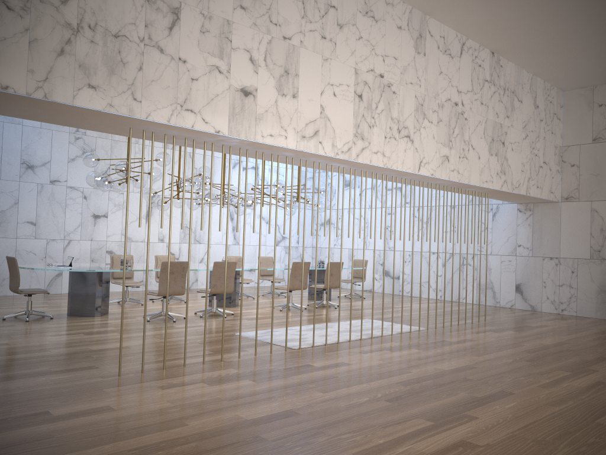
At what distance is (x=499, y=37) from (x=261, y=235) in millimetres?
9235

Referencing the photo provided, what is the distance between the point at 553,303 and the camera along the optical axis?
464 inches

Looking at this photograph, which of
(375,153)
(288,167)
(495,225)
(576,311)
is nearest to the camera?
(375,153)

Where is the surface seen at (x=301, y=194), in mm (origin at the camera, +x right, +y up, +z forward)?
(-49, 1080, 17263)

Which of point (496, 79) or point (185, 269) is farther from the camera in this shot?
point (496, 79)

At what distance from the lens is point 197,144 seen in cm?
630

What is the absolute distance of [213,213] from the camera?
49.1 ft

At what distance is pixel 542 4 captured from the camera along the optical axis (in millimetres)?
7722

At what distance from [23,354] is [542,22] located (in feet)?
28.6

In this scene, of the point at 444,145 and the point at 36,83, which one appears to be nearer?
the point at 36,83

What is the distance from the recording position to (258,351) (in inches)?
259

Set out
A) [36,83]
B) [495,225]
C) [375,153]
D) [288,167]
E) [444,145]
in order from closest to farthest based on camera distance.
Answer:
[36,83]
[375,153]
[444,145]
[495,225]
[288,167]

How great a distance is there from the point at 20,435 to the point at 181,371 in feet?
6.47

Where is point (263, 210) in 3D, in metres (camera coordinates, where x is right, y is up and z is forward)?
(-1.23, 0.52, 16.18)

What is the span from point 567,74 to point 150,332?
9446mm

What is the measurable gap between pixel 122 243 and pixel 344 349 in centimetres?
817

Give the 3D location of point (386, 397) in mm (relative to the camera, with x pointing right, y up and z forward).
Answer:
(759, -1538, 4759)

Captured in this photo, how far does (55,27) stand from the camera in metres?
4.48

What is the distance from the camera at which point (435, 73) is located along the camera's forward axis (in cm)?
838

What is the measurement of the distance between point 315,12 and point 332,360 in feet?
14.0

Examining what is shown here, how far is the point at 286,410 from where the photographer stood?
427 centimetres

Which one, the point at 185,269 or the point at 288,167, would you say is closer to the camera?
the point at 185,269

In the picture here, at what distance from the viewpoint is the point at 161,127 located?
17.6ft
